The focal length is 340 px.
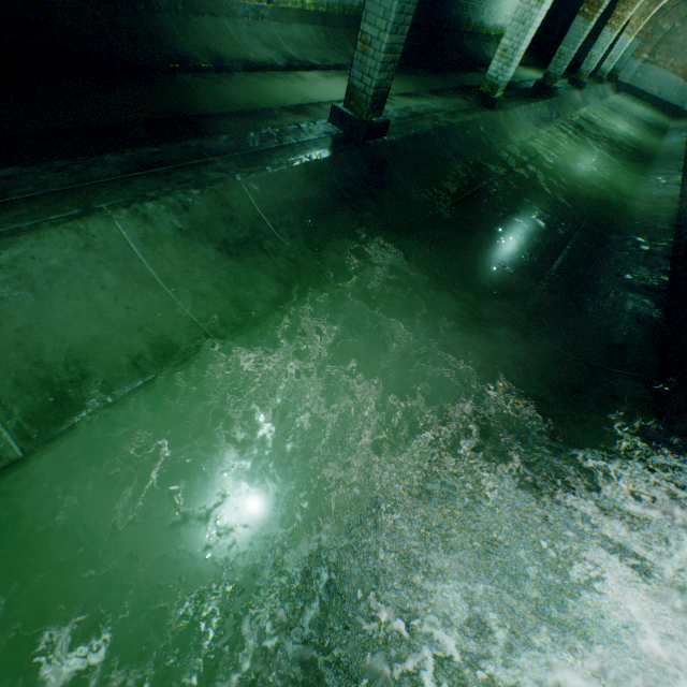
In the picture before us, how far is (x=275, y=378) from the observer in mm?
2695

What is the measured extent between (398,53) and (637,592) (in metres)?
5.63

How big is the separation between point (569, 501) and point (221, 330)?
2.78m

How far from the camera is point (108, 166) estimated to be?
3.02 metres

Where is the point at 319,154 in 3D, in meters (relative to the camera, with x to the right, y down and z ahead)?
(-0.30, -2.34, 4.24)

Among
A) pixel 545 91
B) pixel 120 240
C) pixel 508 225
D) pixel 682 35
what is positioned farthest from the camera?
pixel 682 35

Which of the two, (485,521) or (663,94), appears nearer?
(485,521)

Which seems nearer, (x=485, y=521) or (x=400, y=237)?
(x=485, y=521)

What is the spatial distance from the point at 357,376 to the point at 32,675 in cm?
235

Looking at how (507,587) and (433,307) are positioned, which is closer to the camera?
(507,587)

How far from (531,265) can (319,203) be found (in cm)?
313

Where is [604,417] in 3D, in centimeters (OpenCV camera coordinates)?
(219, 62, 288)

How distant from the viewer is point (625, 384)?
10.3 ft

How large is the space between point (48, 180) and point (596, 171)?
11157mm

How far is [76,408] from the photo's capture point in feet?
6.80

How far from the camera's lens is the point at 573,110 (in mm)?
12188

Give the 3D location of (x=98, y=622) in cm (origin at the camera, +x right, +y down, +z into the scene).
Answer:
(-117, 133, 164)

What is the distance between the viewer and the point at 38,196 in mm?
2580

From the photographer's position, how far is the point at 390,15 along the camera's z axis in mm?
3895

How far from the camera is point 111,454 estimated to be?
208cm

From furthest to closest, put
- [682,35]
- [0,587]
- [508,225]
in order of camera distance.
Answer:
1. [682,35]
2. [508,225]
3. [0,587]

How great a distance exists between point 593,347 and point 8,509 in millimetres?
4825

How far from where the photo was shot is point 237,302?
2.90 m
